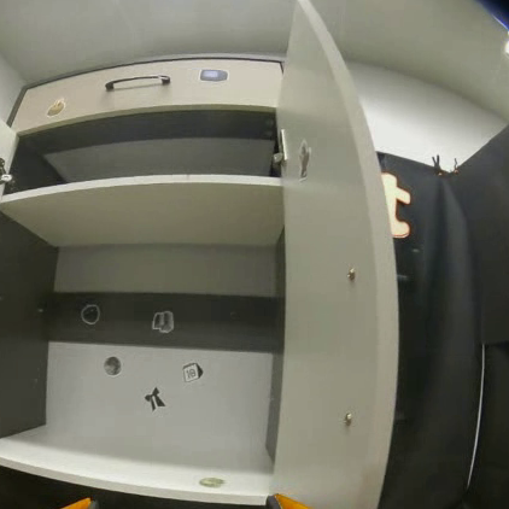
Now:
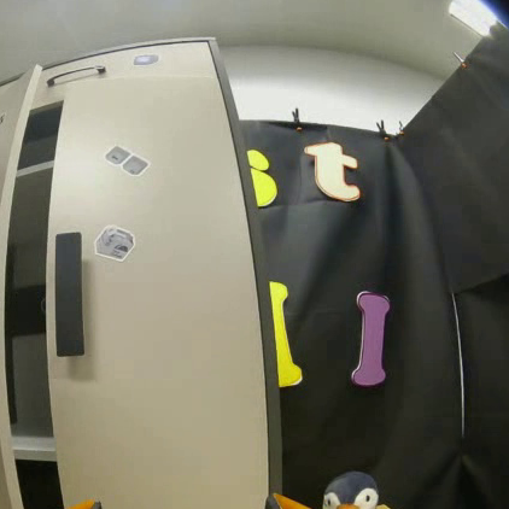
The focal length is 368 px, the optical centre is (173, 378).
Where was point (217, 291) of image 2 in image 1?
moved
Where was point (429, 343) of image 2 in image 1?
[452, 390]
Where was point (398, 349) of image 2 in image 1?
[422, 393]
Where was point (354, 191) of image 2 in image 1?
[404, 227]
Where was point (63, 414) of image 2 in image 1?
moved
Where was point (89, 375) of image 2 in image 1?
moved
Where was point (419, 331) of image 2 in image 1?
[444, 377]
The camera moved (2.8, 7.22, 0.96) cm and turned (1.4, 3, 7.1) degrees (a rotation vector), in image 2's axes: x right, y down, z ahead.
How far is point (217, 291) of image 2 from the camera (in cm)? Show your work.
Same point in image 1: it moved, so can't triangulate
Depth ≈ 31.5 cm
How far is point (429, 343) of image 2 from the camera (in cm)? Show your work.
Same point in image 1: (452, 390)
Lens distortion: too large to triangulate
Depth ≈ 78.9 cm
